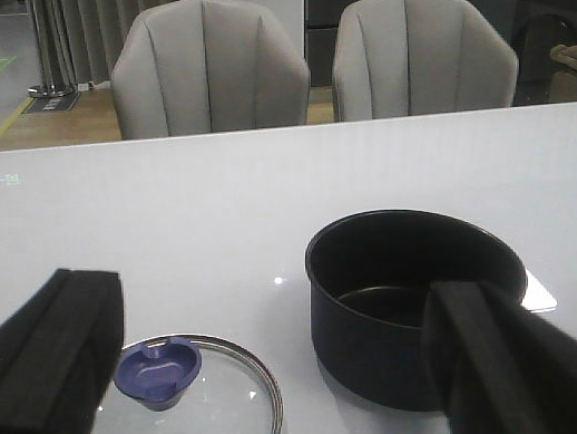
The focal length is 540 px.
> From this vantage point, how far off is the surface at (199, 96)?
1.397 m.
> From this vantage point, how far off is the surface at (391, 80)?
1.438 m.
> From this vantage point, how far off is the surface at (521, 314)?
0.092 m.
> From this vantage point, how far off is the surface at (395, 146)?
0.887 m.
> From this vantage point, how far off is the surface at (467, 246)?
0.481 m.
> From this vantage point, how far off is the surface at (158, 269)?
0.592 m.
